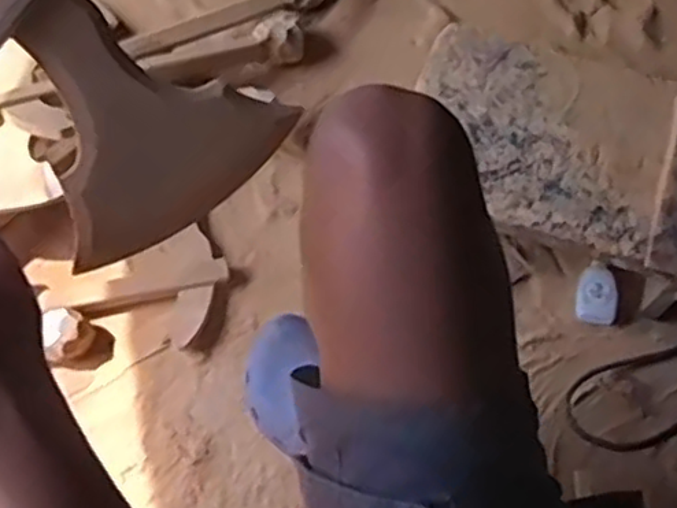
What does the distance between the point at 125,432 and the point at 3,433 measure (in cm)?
51.7

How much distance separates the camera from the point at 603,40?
1.03 m

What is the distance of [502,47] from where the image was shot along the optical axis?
0.84 metres

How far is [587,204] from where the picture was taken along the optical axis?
78.0 centimetres

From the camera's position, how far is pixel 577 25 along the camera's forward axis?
3.421 ft

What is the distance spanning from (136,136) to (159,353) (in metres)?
0.48

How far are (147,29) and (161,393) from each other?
1.565 feet

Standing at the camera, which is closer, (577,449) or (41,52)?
(41,52)

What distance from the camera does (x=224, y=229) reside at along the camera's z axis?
951 millimetres

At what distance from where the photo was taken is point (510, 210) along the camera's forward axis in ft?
2.56

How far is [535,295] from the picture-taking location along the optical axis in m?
0.91

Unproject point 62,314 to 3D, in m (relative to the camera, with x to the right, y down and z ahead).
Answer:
(-0.292, 0.063, 0.870)

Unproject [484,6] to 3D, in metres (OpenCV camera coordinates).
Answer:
(0.199, -0.337, 1.068)

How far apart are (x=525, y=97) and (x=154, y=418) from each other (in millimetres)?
521

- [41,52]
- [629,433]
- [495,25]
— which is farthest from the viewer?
[495,25]

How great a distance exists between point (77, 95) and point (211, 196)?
9.5cm

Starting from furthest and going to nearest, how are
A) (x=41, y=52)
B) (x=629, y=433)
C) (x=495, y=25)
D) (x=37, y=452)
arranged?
(x=495, y=25)
(x=629, y=433)
(x=41, y=52)
(x=37, y=452)

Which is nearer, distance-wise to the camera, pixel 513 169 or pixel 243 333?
pixel 513 169

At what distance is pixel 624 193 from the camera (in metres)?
0.78

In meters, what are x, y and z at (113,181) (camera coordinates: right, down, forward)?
(-0.127, -0.041, 0.457)

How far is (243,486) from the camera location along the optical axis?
85.4 centimetres

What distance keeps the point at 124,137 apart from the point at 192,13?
2.167 ft

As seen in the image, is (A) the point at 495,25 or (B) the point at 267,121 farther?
(A) the point at 495,25
